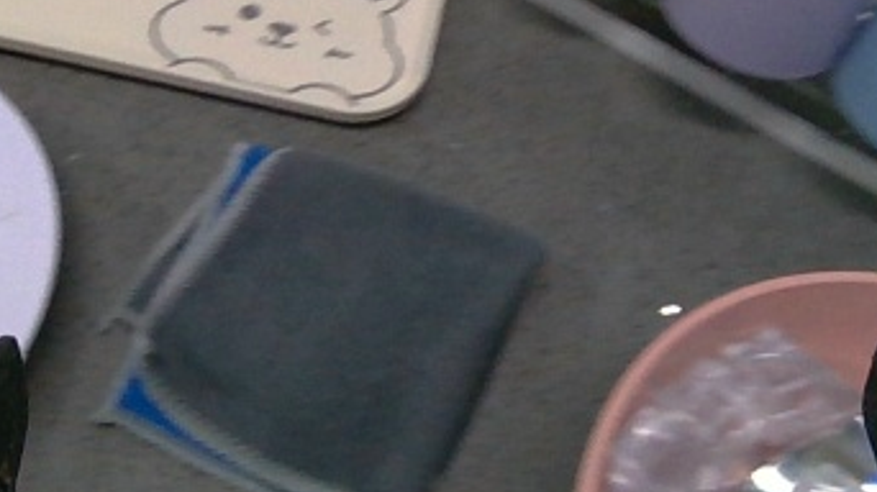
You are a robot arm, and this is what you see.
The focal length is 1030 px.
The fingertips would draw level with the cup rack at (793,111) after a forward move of 0.332 metres.
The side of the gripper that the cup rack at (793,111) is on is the right.
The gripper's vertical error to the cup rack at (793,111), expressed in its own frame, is 0.153 metres down.
